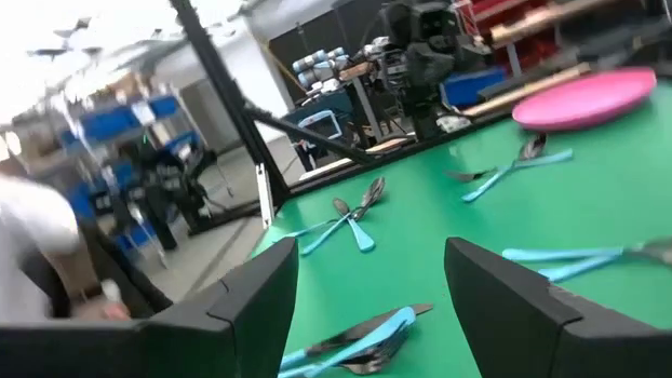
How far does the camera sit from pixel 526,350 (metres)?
0.067 metres

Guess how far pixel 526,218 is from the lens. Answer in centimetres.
38.5 centimetres

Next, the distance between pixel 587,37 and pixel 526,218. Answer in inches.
133.6 inches

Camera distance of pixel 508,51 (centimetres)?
301.1 centimetres

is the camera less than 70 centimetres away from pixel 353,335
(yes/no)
yes

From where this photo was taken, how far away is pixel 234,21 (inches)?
179.1 inches

